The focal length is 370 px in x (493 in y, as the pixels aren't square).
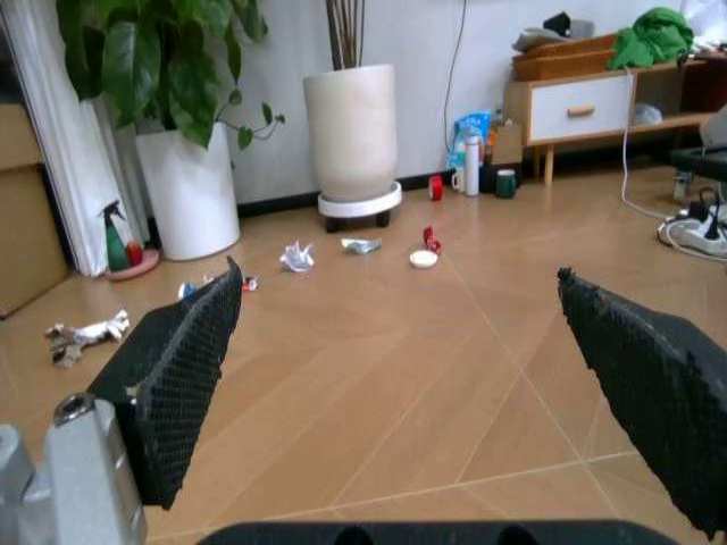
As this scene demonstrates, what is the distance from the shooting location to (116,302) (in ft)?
4.246

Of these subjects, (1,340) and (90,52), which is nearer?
(1,340)

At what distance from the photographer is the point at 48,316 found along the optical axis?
4.164 ft

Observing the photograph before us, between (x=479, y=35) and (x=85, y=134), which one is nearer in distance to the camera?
(x=85, y=134)

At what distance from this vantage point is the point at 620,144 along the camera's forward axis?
6.595ft

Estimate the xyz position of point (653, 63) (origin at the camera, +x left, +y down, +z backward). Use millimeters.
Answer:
(-1332, -727, -1646)

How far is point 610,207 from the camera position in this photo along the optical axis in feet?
4.728

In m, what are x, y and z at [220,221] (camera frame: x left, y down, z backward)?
(0.617, -0.177, -1.604)

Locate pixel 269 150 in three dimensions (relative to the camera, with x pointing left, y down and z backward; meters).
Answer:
(0.494, -0.506, -1.970)

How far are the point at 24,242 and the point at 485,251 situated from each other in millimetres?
1720

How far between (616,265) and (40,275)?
2.066 meters

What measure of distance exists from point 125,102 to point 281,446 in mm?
1098

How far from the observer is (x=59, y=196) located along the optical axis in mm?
1467

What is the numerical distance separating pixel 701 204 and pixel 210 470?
149.9 centimetres

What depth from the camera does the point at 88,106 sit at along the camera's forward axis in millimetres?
1423

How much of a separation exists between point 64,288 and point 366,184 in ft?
4.191

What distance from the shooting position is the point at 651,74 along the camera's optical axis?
1.810 meters

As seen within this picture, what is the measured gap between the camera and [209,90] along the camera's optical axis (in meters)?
1.353

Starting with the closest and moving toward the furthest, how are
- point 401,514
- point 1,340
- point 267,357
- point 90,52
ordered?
1. point 401,514
2. point 267,357
3. point 1,340
4. point 90,52

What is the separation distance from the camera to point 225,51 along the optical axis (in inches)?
69.17

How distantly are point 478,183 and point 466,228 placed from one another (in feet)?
1.447

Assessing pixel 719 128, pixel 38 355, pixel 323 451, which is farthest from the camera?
pixel 719 128

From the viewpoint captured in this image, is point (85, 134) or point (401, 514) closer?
point (401, 514)
